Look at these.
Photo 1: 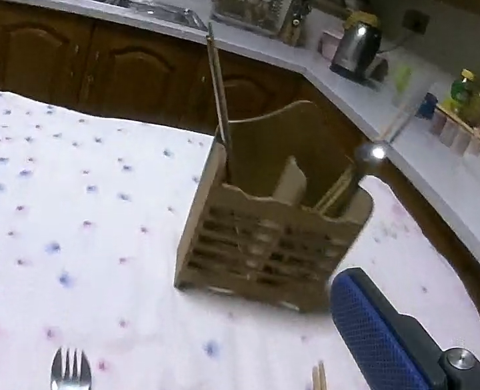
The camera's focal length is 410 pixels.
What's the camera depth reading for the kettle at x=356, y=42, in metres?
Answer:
Approx. 1.47 m
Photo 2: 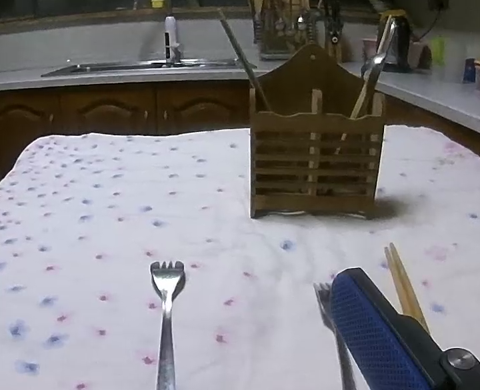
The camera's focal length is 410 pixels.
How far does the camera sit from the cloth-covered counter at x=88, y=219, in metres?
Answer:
Approx. 0.44 m
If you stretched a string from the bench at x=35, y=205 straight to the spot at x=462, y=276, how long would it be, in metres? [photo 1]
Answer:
Approx. 0.69 m
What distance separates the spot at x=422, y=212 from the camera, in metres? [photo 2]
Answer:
Approx. 0.48 m
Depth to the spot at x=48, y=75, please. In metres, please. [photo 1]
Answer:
Approx. 1.20 m
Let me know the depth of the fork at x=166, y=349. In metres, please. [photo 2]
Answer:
Approx. 0.27 m
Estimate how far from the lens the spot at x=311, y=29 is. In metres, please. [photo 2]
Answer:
Approx. 1.81 m
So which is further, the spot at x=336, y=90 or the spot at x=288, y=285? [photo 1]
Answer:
The spot at x=336, y=90
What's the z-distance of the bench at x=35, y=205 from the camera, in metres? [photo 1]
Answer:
Approx. 0.40 m
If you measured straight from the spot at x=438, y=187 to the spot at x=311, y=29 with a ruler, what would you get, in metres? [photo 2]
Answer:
Approx. 1.47 m
